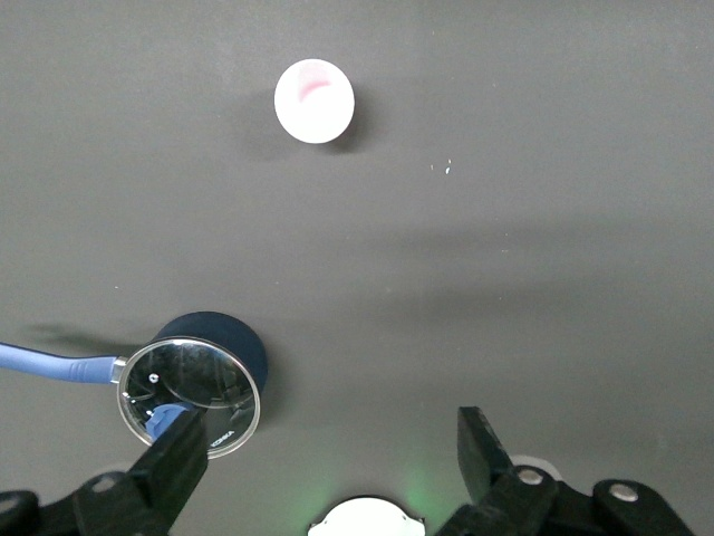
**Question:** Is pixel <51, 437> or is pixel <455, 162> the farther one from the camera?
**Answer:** pixel <51, 437>

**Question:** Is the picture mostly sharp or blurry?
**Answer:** Sharp

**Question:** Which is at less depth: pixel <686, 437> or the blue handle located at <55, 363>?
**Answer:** the blue handle located at <55, 363>

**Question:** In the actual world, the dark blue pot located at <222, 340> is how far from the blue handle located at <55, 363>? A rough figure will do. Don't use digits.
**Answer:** nineteen centimetres

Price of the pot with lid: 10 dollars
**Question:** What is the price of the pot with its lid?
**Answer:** 10 dollars

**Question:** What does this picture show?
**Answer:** A robot gripper is over a grey surface with a small dark blue pot that has a glass lid and a light blue handle, and a round white object lies farther away.

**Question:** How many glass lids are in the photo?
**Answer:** One

